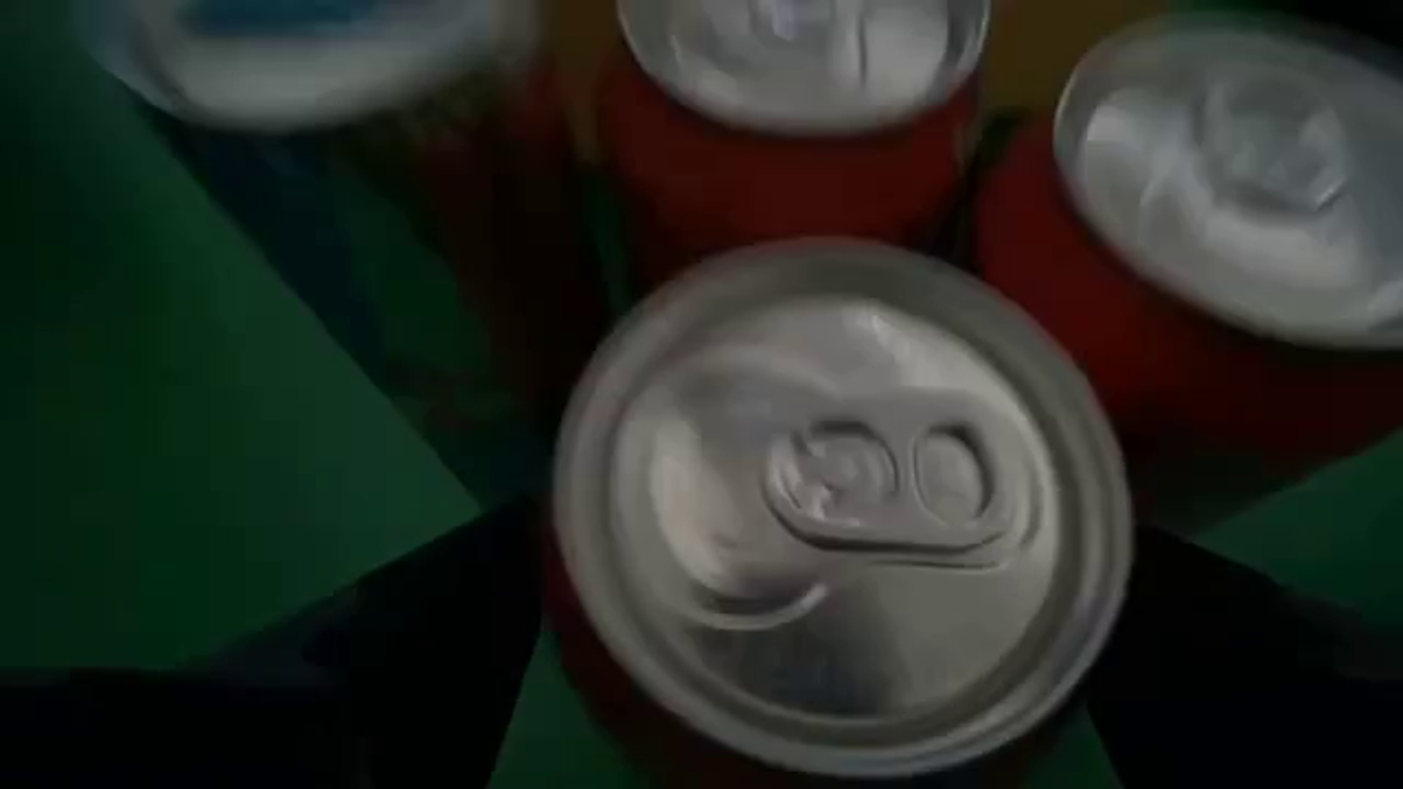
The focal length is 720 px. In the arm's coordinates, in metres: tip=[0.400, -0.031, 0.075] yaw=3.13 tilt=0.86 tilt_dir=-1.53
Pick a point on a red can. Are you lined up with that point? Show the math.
Red can: pixel (845, 516)
Going straight down, the gripper lands at: (773, 519)
Error right in the picture ≈ 0.005 m
Error up in the picture ≈ -0.013 m
Picture right, in the arm's axes = (cos(yaw), sin(yaw)) = (cos(3.13), sin(3.13)) = (-1.000, 0.012)
Picture up, in the arm's axes = (-sin(yaw), cos(yaw)) = (-0.012, -1.000)
Move = error right * picture right + error up * picture up = 0.005 * (-1.000, 0.012) + (-0.013) * (-0.012, -1.000) = (-0.005, 0.013) m
Target = tip + move = (0.400, -0.031) + (-0.005, 0.013) = (0.395, -0.018) m
Length of the move = sqrt((-0.005)^2 + 0.013^2) = 0.014 m
Lined up (within 0.02 m)? 0.014 < 0.02, so yes
